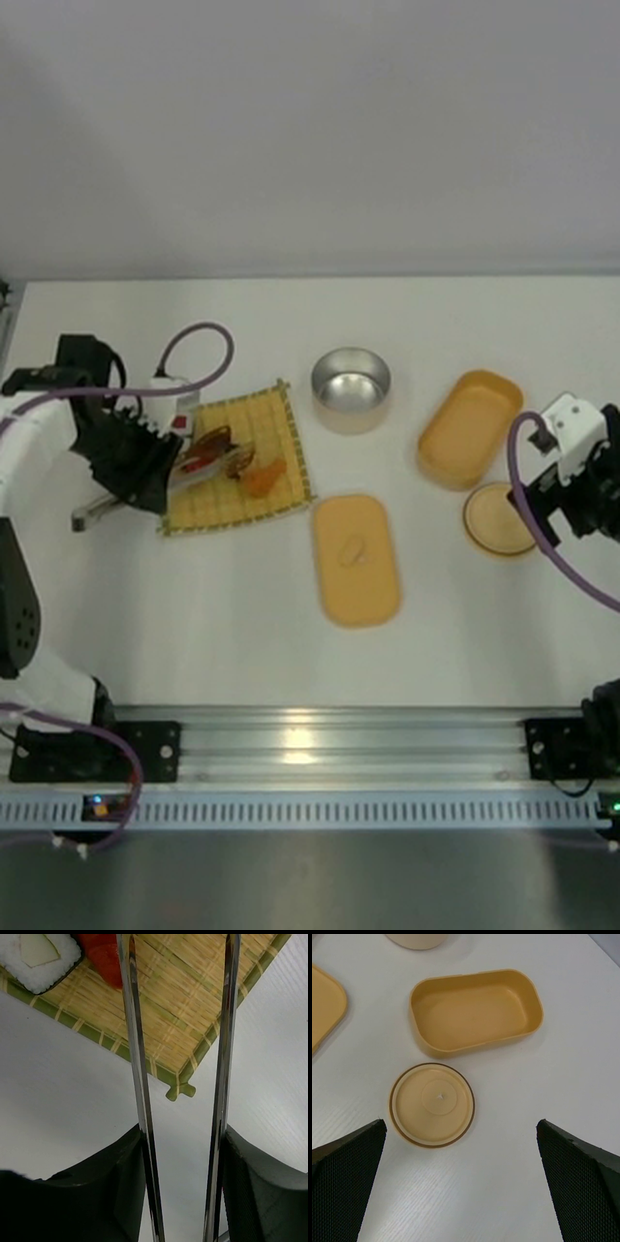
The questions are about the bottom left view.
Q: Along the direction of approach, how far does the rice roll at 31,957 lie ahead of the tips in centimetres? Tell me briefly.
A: 6.9 cm more.
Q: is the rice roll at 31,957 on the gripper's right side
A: No.
